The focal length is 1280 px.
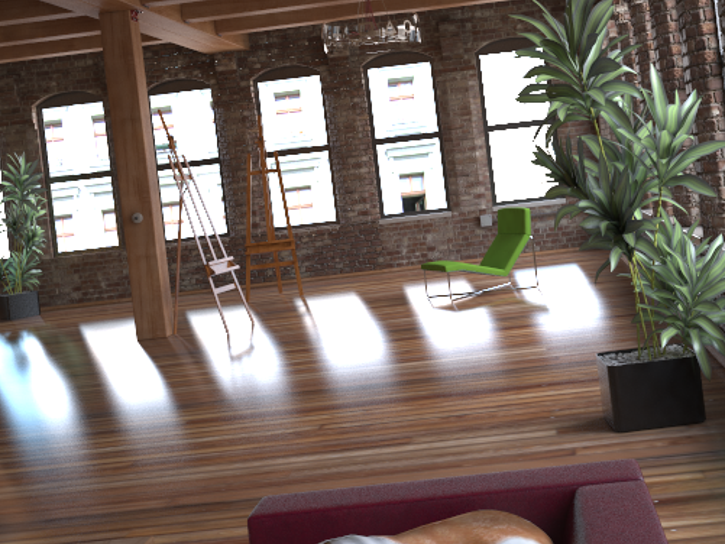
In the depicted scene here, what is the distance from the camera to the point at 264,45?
16.7 metres

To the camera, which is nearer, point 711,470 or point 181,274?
point 711,470

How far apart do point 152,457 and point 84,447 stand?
0.69 metres

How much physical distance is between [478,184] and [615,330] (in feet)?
25.3

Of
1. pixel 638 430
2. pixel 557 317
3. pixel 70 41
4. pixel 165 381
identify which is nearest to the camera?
pixel 638 430

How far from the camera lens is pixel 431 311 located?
11.6m

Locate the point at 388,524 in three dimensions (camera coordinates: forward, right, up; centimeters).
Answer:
(280, 6, -54)

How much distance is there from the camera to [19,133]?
1724 cm

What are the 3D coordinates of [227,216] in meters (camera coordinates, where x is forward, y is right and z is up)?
(17.05, -1.77, 0.74)

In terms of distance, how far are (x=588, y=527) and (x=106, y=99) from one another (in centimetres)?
1531

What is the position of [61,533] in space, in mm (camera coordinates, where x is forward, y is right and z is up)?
(5392, -1211, -1048)

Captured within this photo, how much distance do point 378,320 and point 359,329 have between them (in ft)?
1.60

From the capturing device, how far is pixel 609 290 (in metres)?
11.5

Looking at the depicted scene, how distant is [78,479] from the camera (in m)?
6.38

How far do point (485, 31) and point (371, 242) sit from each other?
3.12 meters

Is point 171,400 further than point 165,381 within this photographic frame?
No

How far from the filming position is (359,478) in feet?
18.5

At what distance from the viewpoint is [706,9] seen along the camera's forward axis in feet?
22.9

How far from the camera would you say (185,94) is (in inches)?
673

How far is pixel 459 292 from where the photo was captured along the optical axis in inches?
509

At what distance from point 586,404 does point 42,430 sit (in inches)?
132

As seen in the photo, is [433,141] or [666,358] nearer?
[666,358]

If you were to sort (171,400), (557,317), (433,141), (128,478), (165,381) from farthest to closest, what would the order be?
(433,141) → (557,317) → (165,381) → (171,400) → (128,478)
